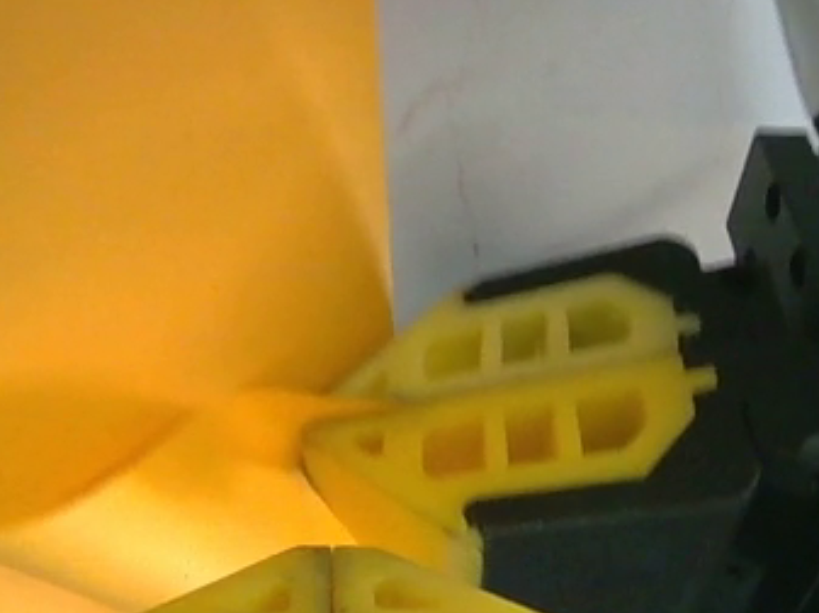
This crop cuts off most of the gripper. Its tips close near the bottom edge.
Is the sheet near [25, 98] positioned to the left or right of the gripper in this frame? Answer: left
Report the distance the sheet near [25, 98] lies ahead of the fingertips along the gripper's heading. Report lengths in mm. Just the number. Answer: 52
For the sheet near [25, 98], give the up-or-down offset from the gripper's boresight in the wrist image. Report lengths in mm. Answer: up 35
